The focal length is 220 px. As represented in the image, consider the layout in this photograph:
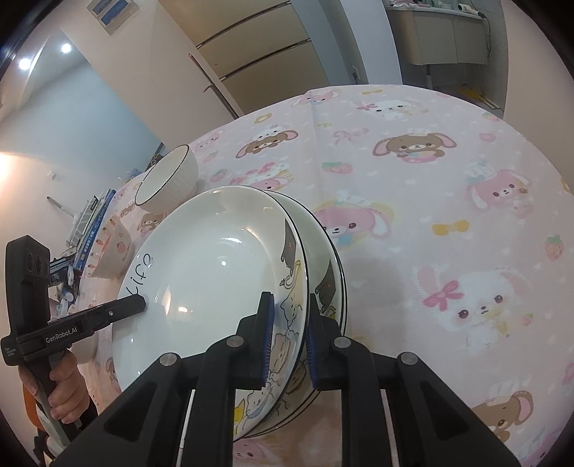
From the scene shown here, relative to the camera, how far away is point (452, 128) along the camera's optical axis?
17.9 cm

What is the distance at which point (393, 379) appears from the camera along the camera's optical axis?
60 mm

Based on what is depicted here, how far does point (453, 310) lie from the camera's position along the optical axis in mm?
112

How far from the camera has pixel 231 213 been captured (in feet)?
0.592

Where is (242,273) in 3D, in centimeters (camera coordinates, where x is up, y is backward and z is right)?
(-2.4, -16.7, -3.4)

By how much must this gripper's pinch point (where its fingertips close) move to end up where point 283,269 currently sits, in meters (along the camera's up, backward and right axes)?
(0.019, -0.007, -0.003)

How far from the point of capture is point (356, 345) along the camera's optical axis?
74 mm

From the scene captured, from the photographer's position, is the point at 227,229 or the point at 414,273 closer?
the point at 414,273

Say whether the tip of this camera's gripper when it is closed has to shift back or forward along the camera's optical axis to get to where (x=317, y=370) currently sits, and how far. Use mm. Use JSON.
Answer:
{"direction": "back", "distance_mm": 62}

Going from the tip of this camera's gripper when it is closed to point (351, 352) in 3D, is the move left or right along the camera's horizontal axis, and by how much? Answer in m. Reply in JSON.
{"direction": "right", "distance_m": 0.022}

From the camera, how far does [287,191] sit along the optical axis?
23.0 centimetres

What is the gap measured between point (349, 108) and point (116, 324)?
387 millimetres

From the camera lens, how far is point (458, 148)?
0.165 m

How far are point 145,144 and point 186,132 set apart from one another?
1872 millimetres

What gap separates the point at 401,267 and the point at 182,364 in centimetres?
14.7

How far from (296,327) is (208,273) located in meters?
0.113

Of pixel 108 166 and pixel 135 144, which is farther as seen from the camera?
pixel 135 144

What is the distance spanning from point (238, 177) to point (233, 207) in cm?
11.9

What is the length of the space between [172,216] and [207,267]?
6.5cm

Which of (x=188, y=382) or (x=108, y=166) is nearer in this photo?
(x=188, y=382)

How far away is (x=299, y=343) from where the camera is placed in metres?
0.091

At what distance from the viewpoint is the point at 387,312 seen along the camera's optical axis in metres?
0.134

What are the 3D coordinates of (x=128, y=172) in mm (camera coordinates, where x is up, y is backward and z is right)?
(969, -2385, -2214)

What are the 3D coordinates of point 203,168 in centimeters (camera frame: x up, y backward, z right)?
(12.7, -34.6, -14.4)

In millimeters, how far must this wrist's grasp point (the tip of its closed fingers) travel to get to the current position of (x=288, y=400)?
58

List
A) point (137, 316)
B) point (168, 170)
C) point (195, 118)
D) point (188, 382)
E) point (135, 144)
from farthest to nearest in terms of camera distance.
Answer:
point (135, 144) → point (195, 118) → point (168, 170) → point (137, 316) → point (188, 382)

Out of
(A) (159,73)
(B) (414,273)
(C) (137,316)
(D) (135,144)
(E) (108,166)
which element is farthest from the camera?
(D) (135,144)
